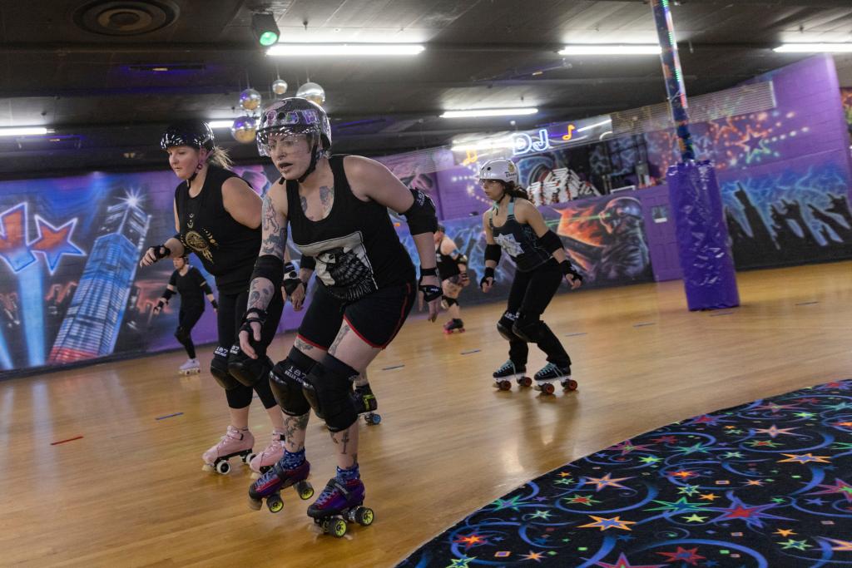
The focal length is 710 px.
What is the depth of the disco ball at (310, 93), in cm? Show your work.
Edge pixels: (297, 90), (325, 101)
True span ≈ 31.8 cm
Span in the image = √((325 − 297)² + (101 − 90)²) = 30 px
Distance from the camera = focal length × true span ÷ span in the image = 710 × 31.8 ÷ 30 = 752.6 cm
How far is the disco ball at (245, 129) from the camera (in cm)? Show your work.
Edge pixels: (244, 115), (244, 143)
True span ≈ 30.7 cm
Span in the image = 143 − 115 = 28 px
Distance from the camera = focal length × true span ÷ span in the image = 710 × 30.7 ÷ 28 = 778.5 cm
